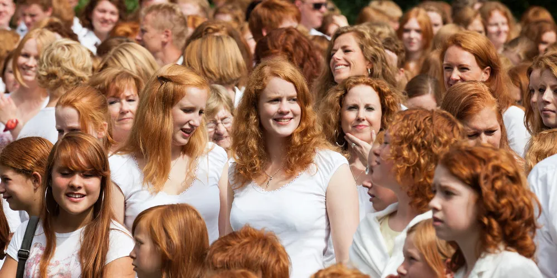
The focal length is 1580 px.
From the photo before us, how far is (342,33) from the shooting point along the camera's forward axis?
1309cm

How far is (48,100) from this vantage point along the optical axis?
13.2 m

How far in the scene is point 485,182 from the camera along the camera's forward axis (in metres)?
5.68

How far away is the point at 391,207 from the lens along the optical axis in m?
7.21

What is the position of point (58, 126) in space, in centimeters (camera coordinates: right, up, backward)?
(-149, 8, -1069)

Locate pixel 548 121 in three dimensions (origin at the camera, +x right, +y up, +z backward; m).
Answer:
(1.69, 0.11, -9.84)

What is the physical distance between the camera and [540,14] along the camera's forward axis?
926 inches

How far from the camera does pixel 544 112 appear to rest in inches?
388

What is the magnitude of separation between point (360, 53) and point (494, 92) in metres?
1.87

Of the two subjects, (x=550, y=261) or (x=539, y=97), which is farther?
(x=539, y=97)

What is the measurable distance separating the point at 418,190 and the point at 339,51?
239 inches

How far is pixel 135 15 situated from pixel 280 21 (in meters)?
6.07

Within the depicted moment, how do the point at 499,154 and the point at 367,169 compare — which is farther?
the point at 367,169

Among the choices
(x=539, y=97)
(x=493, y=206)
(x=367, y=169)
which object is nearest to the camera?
(x=493, y=206)

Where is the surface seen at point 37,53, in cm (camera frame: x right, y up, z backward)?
(-227, 81, -1487)

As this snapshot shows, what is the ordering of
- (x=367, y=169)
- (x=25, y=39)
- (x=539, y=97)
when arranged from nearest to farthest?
(x=367, y=169)
(x=539, y=97)
(x=25, y=39)

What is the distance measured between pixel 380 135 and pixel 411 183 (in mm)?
459

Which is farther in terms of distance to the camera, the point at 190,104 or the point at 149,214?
the point at 190,104

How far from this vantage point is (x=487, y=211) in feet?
18.8

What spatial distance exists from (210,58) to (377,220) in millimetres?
6045

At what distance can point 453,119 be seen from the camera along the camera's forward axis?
274 inches

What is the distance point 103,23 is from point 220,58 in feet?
24.7

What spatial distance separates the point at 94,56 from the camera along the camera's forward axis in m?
14.5
